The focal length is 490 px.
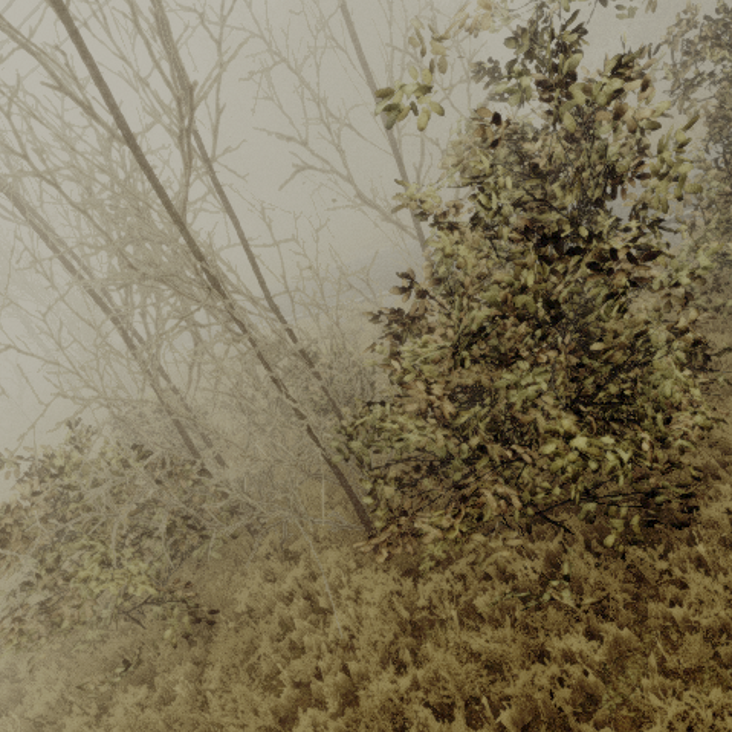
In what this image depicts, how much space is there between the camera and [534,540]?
6583 mm

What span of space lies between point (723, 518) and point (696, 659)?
1715 mm

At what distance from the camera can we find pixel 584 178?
4.57 meters

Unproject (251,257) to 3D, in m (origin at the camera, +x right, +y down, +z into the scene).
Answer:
(-1.48, -1.39, 6.13)

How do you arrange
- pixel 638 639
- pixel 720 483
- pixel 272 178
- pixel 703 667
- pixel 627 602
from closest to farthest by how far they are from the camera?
pixel 703 667
pixel 638 639
pixel 627 602
pixel 720 483
pixel 272 178

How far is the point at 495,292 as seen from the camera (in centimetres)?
327

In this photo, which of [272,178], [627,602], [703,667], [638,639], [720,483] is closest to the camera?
[703,667]

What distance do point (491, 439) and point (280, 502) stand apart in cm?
490

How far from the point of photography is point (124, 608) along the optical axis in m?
7.89

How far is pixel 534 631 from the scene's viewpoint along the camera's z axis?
550cm

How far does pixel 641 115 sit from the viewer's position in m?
3.21

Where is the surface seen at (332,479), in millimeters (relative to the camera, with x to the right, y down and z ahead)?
(-519, 1635, 7063)

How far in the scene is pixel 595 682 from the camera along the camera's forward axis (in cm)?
469

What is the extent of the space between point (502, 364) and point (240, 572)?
6038mm

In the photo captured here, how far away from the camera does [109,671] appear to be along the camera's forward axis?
7192mm

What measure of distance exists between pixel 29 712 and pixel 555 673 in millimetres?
7095

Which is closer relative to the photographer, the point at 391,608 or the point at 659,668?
the point at 659,668

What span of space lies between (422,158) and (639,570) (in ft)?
24.8

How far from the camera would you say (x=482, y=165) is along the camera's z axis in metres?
3.68

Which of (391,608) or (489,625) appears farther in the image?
(391,608)

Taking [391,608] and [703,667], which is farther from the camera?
[391,608]
